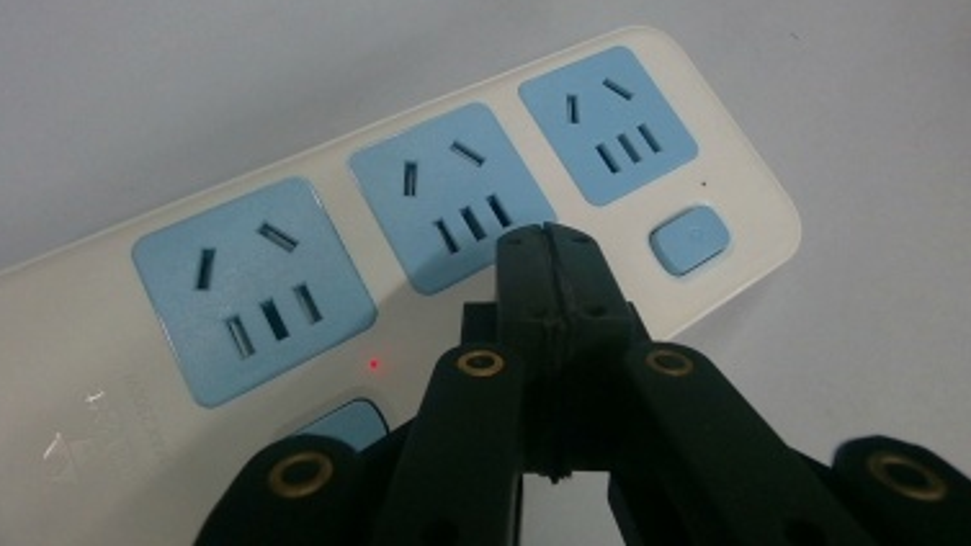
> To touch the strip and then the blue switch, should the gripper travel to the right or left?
Right
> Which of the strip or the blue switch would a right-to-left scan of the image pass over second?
The strip
